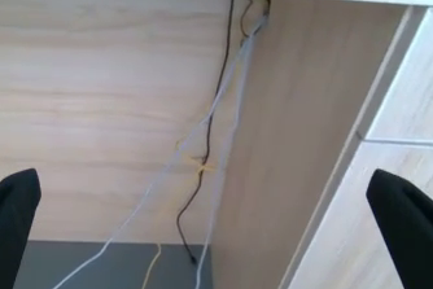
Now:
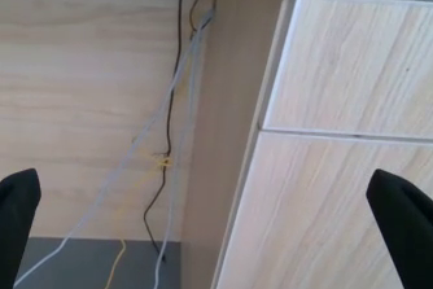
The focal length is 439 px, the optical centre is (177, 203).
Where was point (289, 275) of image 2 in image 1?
[360, 279]
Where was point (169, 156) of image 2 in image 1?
[207, 160]
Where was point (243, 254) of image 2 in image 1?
[318, 259]
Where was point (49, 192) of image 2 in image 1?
[84, 196]
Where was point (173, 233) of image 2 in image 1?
[209, 237]
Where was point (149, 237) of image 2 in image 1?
[182, 241]
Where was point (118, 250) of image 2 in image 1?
[154, 254]
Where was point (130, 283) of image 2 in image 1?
[164, 286]
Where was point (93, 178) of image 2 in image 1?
[129, 182]
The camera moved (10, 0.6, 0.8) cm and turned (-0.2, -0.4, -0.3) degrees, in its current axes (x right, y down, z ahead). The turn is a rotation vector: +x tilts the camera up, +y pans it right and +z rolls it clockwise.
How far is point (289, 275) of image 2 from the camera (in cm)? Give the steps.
Same point in image 1: (360, 279)
Lens distortion: small
Corrected for the turn = (360, 279) rotated by (0.2, 0.4, 0.3) degrees = (363, 279)
Shift in x = 363 - 289 = 74 px
Pixels from centre = 363 - 177 = 186 px
Depth = (focal length * move right - pixels from centre * move ahead) / shift = (439 * 10 - 186 * 0.8) / 74 = (4390 - 148.8) / 74 = 4241.2 / 74 = 57.3 cm
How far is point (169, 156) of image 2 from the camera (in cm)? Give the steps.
Same point in image 1: (207, 160)
Lens distortion: small
Corrected for the turn = (207, 160) rotated by (0.2, 0.4, 0.3) degrees = (210, 159)
Shift in x = 210 - 169 = 41 px
Pixels from centre = 210 - 177 = 33 px
Depth = (focal length * move right - pixels from centre * move ahead) / shift = (439 * 10 - 33 * 0.8) / 41 = (4390 - 26.4) / 41 = 4363.6 / 41 = 106.4 cm
